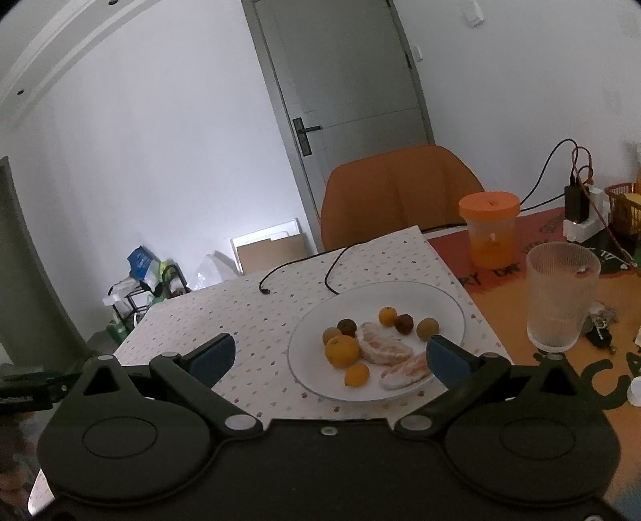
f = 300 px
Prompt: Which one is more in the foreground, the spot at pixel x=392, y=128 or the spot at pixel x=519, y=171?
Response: spot at pixel x=519, y=171

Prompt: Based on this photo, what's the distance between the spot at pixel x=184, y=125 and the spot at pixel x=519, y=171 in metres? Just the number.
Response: 1.82

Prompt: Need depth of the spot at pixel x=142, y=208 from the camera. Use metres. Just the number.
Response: 1.76

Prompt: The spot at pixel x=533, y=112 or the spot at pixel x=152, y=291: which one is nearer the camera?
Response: spot at pixel x=533, y=112

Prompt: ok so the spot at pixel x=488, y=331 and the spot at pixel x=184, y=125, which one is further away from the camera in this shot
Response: spot at pixel x=184, y=125

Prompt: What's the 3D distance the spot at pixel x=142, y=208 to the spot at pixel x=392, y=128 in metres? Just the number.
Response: 1.72

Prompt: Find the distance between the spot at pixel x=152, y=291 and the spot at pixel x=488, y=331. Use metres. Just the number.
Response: 2.05

